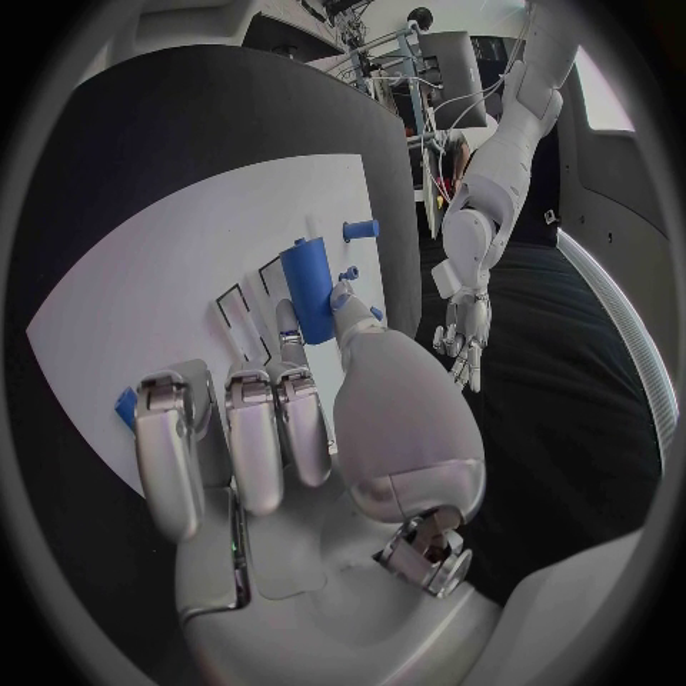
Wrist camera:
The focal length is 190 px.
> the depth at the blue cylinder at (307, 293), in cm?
The depth is 13.0 cm.
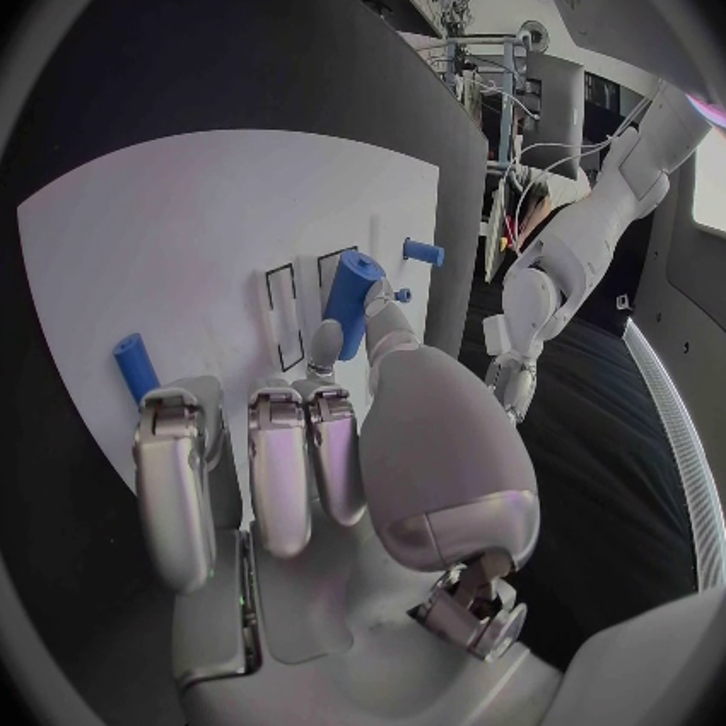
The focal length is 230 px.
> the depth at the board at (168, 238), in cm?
The depth is 7.9 cm.
